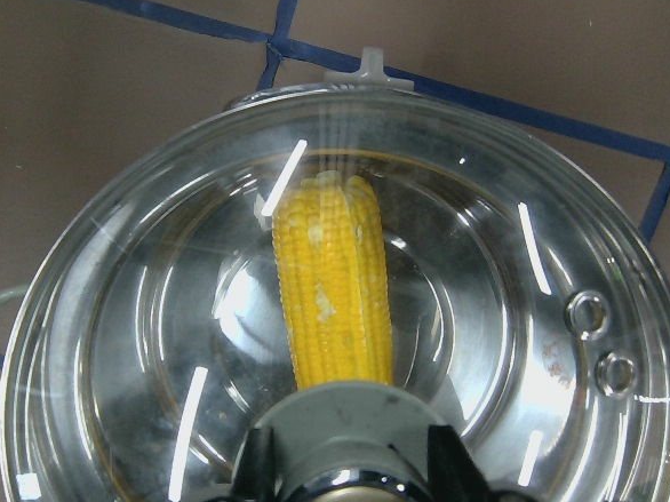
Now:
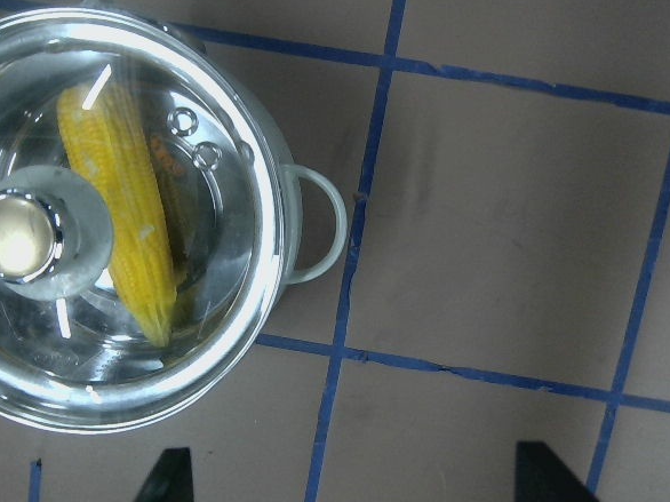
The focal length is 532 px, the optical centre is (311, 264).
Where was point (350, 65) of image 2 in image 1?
[630, 157]
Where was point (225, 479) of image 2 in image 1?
out of view
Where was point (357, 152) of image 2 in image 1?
hidden
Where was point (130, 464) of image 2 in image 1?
out of view
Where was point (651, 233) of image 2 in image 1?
out of view
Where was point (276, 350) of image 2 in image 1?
hidden
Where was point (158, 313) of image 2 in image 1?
hidden
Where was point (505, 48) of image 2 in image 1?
out of view
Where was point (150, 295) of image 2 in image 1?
hidden
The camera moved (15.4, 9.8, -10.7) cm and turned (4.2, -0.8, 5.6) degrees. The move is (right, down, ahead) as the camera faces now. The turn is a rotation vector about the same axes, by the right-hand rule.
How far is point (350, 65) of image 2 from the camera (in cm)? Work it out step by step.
In image 1: (630, 157)
Lens distortion: small
With the camera's turn undone = (630, 157) rotated by (-4.2, 0.8, -5.6) degrees = (626, 166)
Shift in x = 626 - 350 = 276 px
Pixels from centre = 626 - 311 = 315 px
Depth = (focal length * move right - pixels from centre * move ahead) / shift = (532 * 15.4 - 315 * (-10.7)) / 276 = (8192.8 - (-3370.5)) / 276 = 11563.3 / 276 = 41.9 cm
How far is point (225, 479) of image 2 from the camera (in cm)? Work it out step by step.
In image 1: out of view, so can't triangulate
Estimated depth: about 47.3 cm
